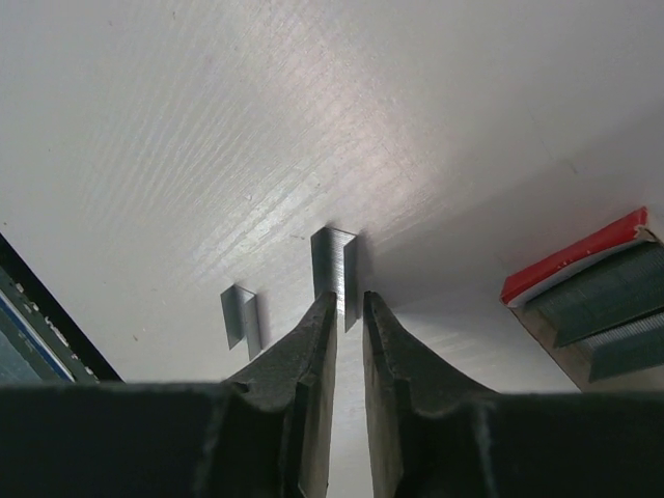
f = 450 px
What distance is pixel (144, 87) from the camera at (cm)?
About 16.3 cm.
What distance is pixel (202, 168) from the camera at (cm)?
About 16.7 cm.
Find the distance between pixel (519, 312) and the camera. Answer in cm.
About 11.2 cm.
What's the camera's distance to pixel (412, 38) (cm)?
About 10.3 cm.
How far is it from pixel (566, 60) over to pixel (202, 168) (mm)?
About 125 mm.
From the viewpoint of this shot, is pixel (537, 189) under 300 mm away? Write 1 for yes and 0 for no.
1
